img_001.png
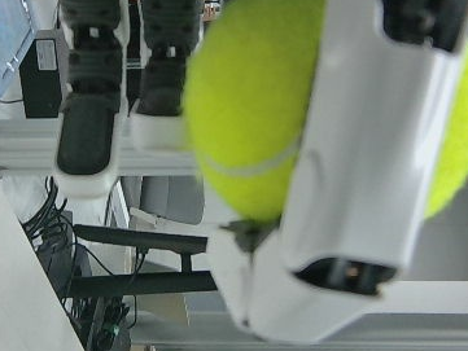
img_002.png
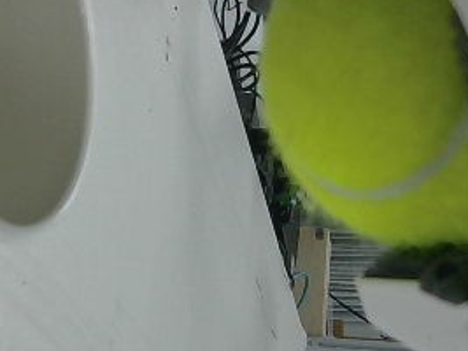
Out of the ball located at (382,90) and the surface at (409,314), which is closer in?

the ball located at (382,90)

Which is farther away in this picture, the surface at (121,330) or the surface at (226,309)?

the surface at (226,309)

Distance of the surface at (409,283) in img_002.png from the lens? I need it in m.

around 0.138 m

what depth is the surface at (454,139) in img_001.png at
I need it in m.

around 0.106 m

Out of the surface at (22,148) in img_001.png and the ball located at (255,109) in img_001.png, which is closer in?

the ball located at (255,109) in img_001.png

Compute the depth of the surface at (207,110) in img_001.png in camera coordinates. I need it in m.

around 0.102 m

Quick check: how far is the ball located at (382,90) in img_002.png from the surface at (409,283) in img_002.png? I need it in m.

around 0.036 m

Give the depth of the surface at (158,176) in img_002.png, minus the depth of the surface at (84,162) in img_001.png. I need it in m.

0.438 m

